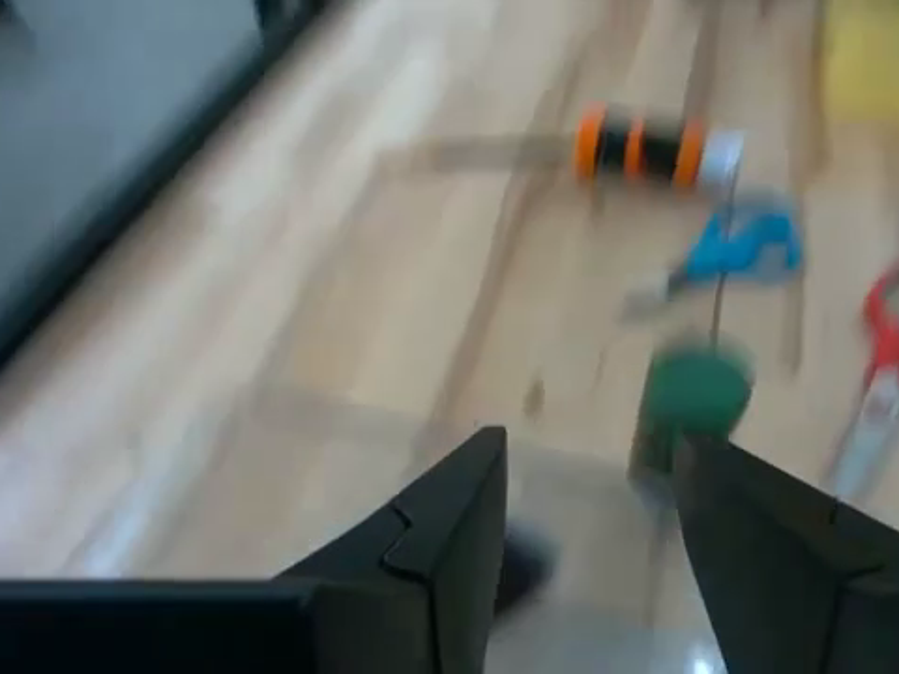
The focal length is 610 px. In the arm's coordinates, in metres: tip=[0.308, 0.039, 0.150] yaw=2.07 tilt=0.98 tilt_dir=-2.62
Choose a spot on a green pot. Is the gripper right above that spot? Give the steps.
Green pot: pixel (693, 382)
Spot straight below the gripper: (582, 634)
Offset right in the picture: about 0.036 m
Offset up in the picture: about 0.054 m
Picture right, in the arm's axes = (cos(yaw), sin(yaw)) = (cos(2.07), sin(2.07)) = (-0.479, 0.878)
Picture up, in the arm's axes = (-sin(yaw), cos(yaw)) = (-0.878, -0.479)
Move = offset right * picture right + offset up * picture up = 0.036 * (-0.479, 0.878) + 0.054 * (-0.878, -0.479) = (-0.065, 0.006) m
Target = tip + move = (0.308, 0.039) + (-0.065, 0.006) = (0.243, 0.045) m
Length of the move = sqrt((-0.065)^2 + 0.006^2) = 0.065 m
Lined up (within 0.02 m)? 0.065 >= 0.02, so no
